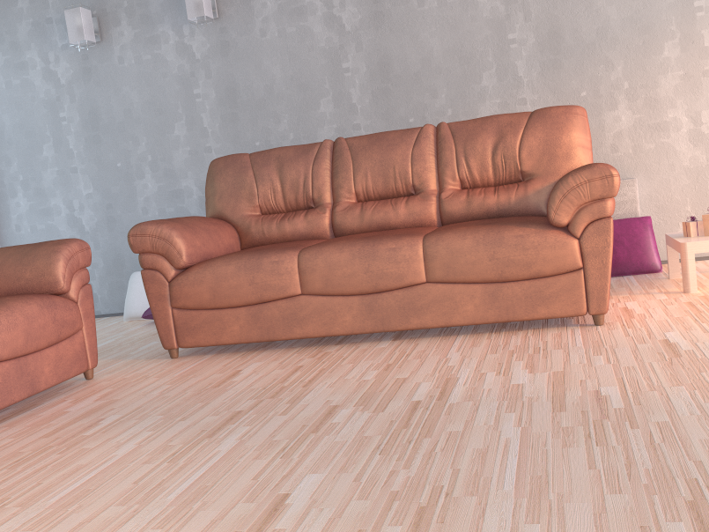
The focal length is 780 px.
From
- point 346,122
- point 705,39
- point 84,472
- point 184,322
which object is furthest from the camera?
point 346,122

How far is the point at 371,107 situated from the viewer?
503 cm

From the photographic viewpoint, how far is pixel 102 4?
17.7 feet

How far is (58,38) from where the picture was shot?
5501mm

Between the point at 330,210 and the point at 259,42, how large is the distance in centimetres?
169

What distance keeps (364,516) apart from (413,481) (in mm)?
197

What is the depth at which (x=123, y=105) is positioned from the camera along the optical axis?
17.9 feet

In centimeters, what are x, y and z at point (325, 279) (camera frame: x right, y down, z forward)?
(-13, 6, 339)

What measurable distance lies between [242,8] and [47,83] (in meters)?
1.56

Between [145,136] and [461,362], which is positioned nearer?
[461,362]

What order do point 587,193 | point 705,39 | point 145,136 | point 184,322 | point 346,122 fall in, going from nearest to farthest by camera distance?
point 587,193 < point 184,322 < point 705,39 < point 346,122 < point 145,136

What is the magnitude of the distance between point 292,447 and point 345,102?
332 centimetres

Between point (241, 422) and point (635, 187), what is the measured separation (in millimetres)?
3042

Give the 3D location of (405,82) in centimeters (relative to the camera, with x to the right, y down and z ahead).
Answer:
(32, -116, 496)

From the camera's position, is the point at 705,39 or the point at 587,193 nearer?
the point at 587,193

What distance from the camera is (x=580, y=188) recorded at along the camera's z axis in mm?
3097

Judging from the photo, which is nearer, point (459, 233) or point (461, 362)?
point (461, 362)

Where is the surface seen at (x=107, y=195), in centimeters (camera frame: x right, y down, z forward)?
(-176, -50, 556)

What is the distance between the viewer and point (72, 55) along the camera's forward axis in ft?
18.0

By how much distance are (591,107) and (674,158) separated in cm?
57

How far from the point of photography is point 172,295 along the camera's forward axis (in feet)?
11.8

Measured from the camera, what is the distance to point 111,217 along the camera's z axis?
5.57m

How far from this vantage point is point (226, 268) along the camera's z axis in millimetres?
3508
